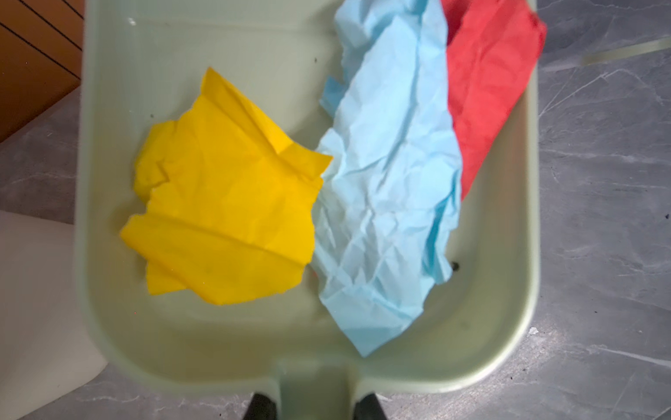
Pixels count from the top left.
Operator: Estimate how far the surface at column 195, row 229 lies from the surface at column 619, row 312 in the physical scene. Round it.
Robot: 44 centimetres
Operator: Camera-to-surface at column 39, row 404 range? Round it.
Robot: 26 centimetres
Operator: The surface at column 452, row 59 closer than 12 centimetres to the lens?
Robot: Yes
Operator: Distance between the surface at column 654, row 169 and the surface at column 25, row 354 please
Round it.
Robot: 66 centimetres
